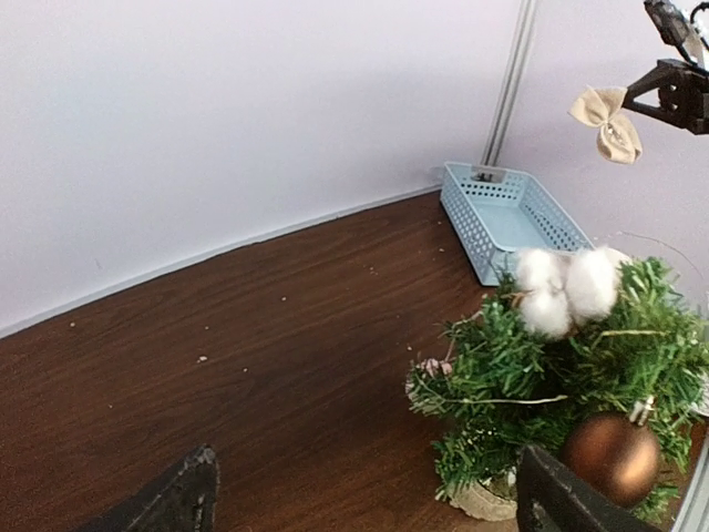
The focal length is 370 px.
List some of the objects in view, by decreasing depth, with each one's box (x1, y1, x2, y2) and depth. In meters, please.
1. light blue plastic basket: [441, 163, 594, 286]; 0.739 m
2. white cotton flower: [515, 248, 566, 294]; 0.216 m
3. white cotton flower: [520, 290, 572, 339]; 0.200 m
4. white cotton flower: [565, 248, 625, 325]; 0.187 m
5. small green christmas tree: [408, 258, 709, 521]; 0.183 m
6. brown ball ornament: [561, 412, 661, 508]; 0.111 m

